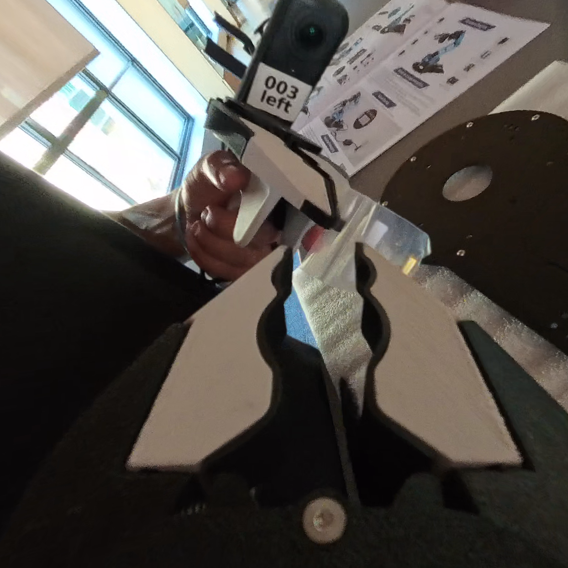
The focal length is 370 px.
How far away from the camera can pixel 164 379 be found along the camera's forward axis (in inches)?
3.24

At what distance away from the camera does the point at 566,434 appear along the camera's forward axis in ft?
0.199

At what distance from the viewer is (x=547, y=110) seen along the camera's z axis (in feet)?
0.912

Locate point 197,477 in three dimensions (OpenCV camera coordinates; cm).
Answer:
(-1.4, 3.3, 6.5)

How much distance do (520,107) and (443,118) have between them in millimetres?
82

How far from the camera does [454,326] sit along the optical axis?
0.289 feet

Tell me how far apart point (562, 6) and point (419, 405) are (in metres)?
0.485

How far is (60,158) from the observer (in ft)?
8.677

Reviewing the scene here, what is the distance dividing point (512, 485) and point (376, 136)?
1.442ft

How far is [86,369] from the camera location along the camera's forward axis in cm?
19.9

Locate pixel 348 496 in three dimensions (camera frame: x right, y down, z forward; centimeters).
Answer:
(4.2, 13.1, 22.2)

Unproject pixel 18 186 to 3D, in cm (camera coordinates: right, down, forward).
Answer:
(-14.1, -5.3, 22.1)

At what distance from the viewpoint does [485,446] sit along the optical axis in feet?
0.200

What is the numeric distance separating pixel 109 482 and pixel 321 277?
4.33 inches

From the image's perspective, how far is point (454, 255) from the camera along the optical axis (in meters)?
0.252

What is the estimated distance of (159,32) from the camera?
4212 mm
